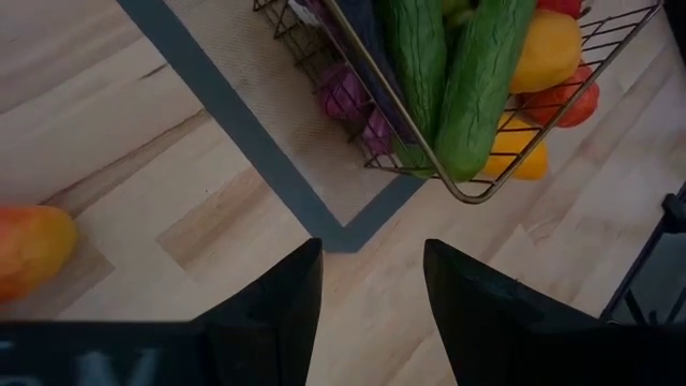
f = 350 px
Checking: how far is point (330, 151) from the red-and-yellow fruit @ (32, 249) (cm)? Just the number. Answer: 20.3
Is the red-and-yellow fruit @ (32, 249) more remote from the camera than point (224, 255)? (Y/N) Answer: N
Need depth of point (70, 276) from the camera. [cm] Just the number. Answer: 22.3
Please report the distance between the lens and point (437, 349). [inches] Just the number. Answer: 13.6
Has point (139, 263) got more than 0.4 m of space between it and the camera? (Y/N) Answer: N
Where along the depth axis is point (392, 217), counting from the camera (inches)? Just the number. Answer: 12.7
